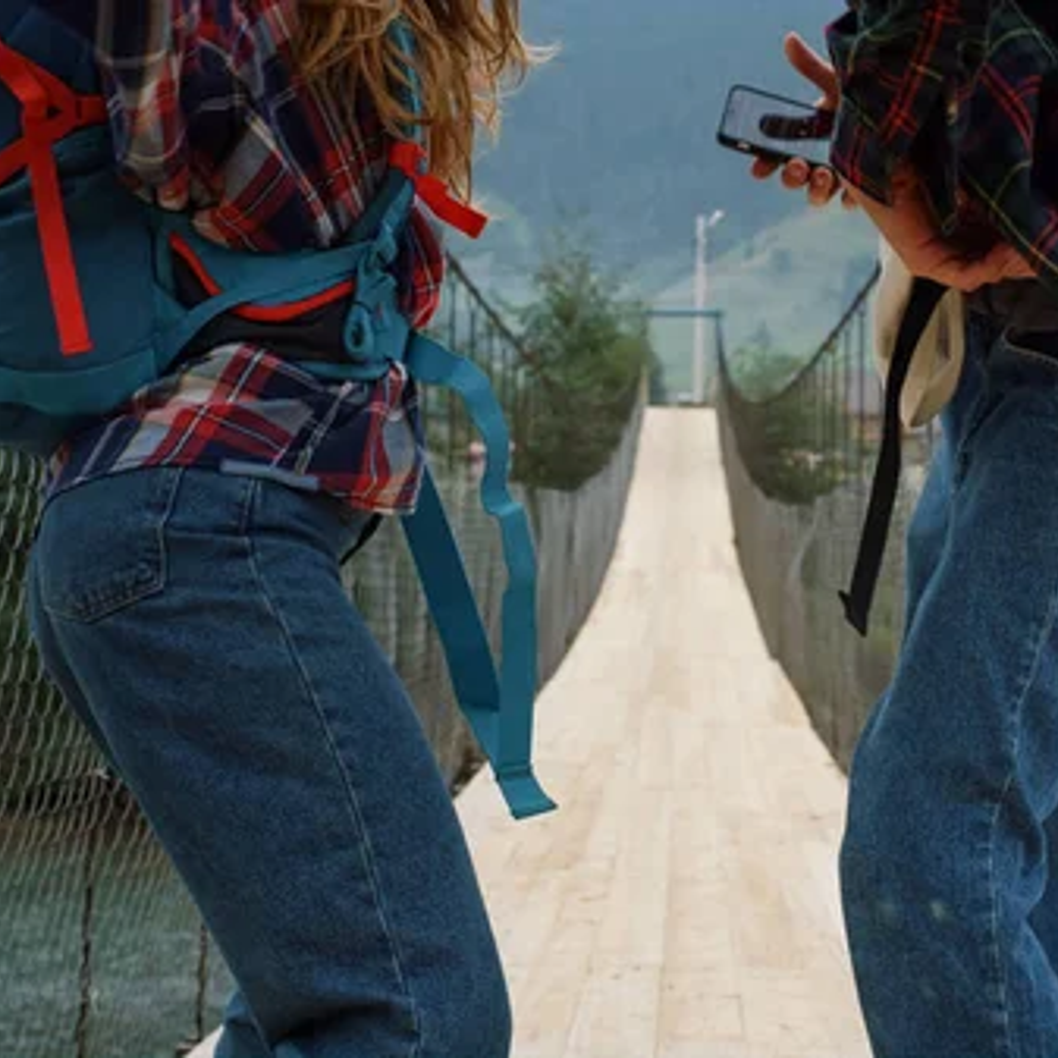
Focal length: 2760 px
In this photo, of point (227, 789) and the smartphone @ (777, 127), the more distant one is the smartphone @ (777, 127).
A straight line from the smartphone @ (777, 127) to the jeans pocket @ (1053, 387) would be 35 cm long.
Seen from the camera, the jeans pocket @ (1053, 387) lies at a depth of 200 cm.
